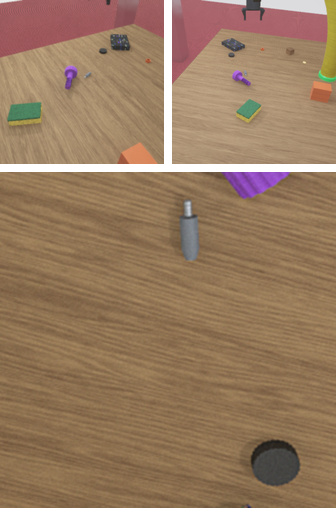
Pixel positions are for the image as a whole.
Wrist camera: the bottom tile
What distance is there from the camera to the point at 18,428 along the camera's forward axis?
464 millimetres

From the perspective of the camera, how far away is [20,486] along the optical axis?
0.490 meters

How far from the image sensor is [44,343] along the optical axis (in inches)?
16.95

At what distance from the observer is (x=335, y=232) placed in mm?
397

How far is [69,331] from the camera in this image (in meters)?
0.427

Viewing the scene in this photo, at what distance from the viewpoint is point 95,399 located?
45.3 cm

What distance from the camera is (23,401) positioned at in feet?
1.486

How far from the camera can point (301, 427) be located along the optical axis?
0.466 meters

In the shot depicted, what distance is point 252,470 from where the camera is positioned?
46.9cm
